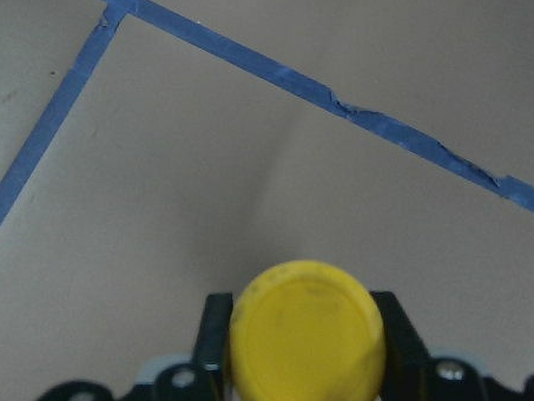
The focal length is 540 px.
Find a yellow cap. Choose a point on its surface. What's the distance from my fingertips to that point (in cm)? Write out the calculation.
Where the fingertips would meet: pixel (300, 331), depth: about 16.0 cm
Yellow cap: pixel (308, 341), depth: about 13.3 cm
Ahead = object depth - fingertip depth = 13.3 - 16.0 = -2.7 cm
Right of the fingertips: about 0.0 cm
Down from the fingertips: about -0.8 cm
Distance = sqrt(ahead^2 + right^2 + down^2) = sqrt((-2.7)^2 + 0.0^2 + (-0.8)^2) = 2.8 cm
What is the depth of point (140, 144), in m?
0.237
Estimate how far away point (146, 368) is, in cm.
20.4
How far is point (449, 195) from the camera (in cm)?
23.0
